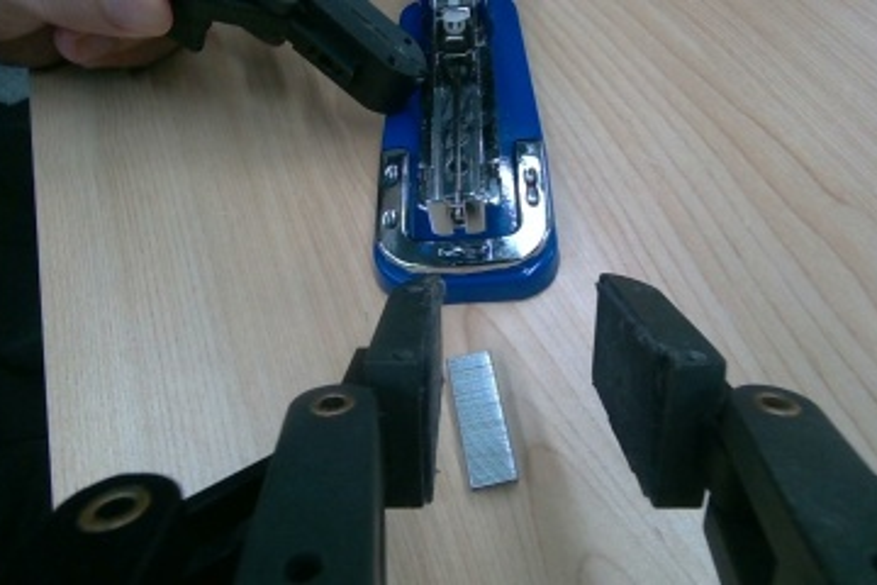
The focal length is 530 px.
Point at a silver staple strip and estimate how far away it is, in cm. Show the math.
Position in the image: (481, 415)
Edges: (465, 353), (495, 487)
Apparent span = sqrt((495 - 465)**2 + (487 - 353)**2) = 137 px
Actual span ~ 3.6 cm
Depth = focal length * actual span / apparent span = 530 * 3.6 / 137 = 13.9 cm
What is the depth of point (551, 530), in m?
0.135
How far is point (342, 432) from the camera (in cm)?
6.5
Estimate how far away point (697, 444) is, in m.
0.072
